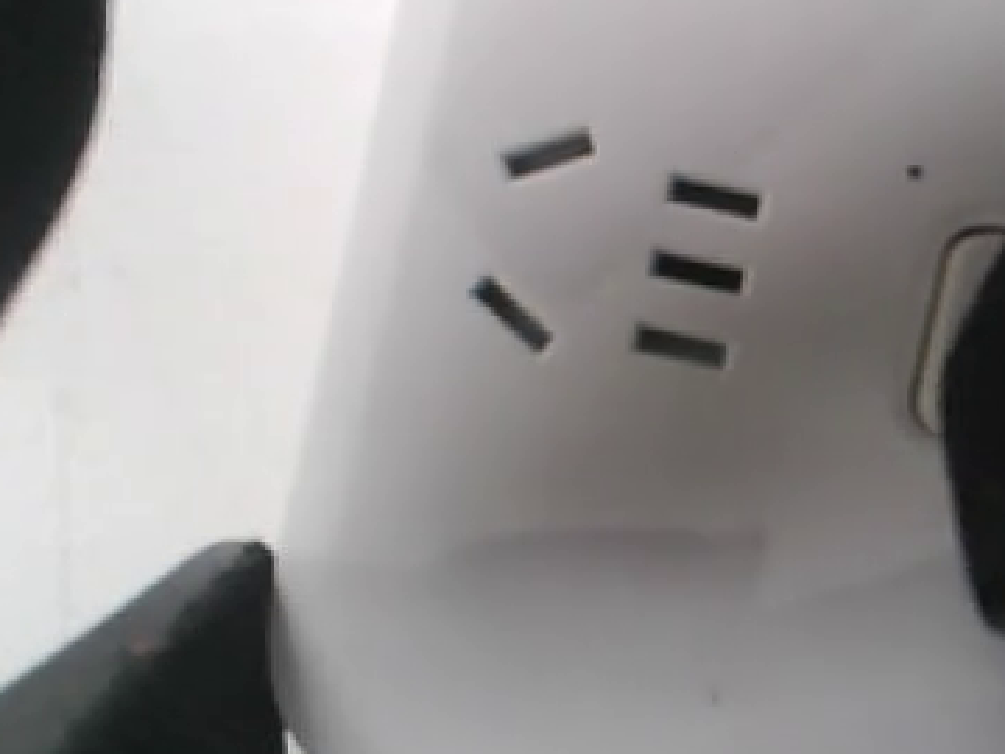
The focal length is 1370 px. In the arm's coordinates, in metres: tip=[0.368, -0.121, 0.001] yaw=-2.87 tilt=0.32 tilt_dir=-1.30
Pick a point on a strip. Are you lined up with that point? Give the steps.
Strip: pixel (635, 414)
Going straight down, the gripper lands at: (703, 693)
Offset right in the image: about -0.005 m
Offset up in the image: about 0.025 m
Image right, in the arm's axes = (cos(yaw), sin(yaw)) = (cos(-2.87), sin(-2.87)) = (-0.963, -0.268)
Image up, in the arm's axes = (-sin(yaw), cos(yaw)) = (0.268, -0.963)
Move = offset right * image right + offset up * image up = -0.005 * (-0.963, -0.268) + 0.025 * (0.268, -0.963) = (0.012, -0.023) m
Target = tip + move = (0.368, -0.121) + (0.012, -0.023) = (0.380, -0.144) m
Length of the move = sqrt(0.012^2 + (-0.023)^2) = 0.026 m
Lined up (within 0.02 m)? 0.026 >= 0.02, so no
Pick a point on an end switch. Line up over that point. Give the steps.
End switch: pixel (944, 319)
Going straight down, the gripper lands at: (703, 693)
Offset right in the image: about 0.019 m
Offset up in the image: about 0.033 m
Image right, in the arm's axes = (cos(yaw), sin(yaw)) = (cos(-2.87), sin(-2.87)) = (-0.963, -0.268)
Image up, in the arm's axes = (-sin(yaw), cos(yaw)) = (0.268, -0.963)
Move = offset right * image right + offset up * image up = 0.019 * (-0.963, -0.268) + 0.033 * (0.268, -0.963) = (-0.009, -0.037) m
Target = tip + move = (0.368, -0.121) + (-0.009, -0.037) = (0.359, -0.158) m
Length of the move = sqrt((-0.009)^2 + (-0.037)^2) = 0.038 m
Lined up to begin with (within 0.02 m)? 0.038 >= 0.02, so no
